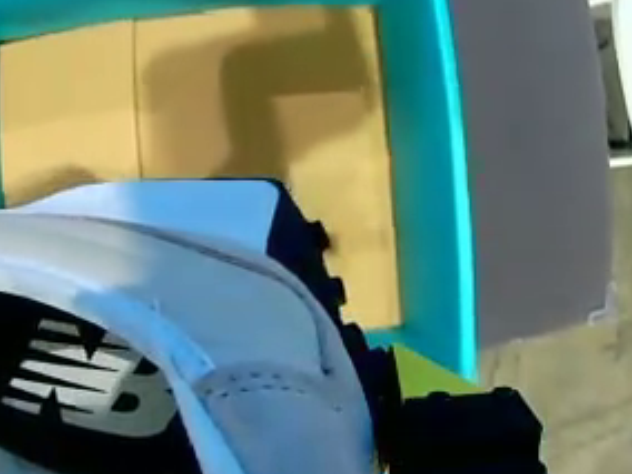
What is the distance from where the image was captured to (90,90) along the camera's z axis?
14.14 inches

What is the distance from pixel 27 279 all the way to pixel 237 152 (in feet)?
1.020

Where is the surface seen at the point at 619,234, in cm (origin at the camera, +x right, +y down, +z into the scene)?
(98.7, 2.5, 131.5)

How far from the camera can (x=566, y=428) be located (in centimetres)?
141.8

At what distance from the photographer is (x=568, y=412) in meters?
1.407

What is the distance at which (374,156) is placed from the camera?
1.278 ft

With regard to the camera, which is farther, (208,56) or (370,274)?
(370,274)

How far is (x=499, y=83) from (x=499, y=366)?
1169 mm

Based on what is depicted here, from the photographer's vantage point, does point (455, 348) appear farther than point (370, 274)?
No

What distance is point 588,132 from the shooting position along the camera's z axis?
411 mm

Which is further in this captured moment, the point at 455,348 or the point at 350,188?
the point at 350,188

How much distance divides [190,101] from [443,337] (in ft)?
0.884

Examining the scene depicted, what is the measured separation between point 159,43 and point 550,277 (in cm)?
42.9

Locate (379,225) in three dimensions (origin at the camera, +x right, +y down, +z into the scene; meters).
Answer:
(0.054, -0.009, 0.398)

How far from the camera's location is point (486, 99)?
0.397 metres

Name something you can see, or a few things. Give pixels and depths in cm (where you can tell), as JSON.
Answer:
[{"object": "empty shoebox", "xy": [428, 159], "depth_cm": 29.9}, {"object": "shoe", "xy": [172, 292]}]

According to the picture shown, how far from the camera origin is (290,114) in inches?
14.91

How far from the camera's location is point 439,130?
27.4 centimetres
